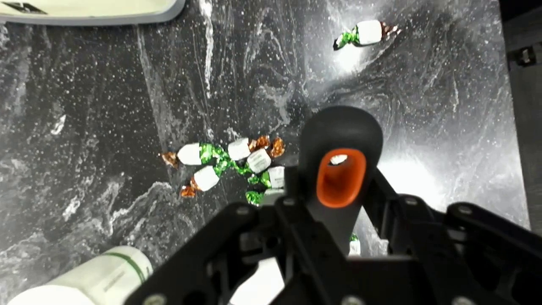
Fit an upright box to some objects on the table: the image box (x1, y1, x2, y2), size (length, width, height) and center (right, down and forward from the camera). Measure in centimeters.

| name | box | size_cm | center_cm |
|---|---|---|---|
| wrapped candy | [227, 136, 271, 161] | [4.2, 1.9, 1.6] | [-2.2, -0.7, 31.6] |
| wrapped candy | [177, 142, 223, 165] | [4.1, 2.1, 1.6] | [-7.3, 0.1, 31.9] |

